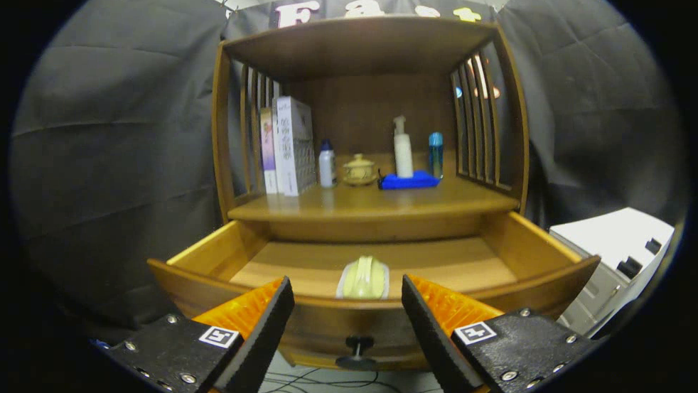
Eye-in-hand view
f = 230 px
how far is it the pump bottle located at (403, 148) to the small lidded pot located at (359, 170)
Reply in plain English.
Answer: Around 13.4 cm, point to point.
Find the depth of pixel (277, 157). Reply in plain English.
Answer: Somewhere near 53.3 cm.
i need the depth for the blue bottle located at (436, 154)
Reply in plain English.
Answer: 55.8 cm from the camera.
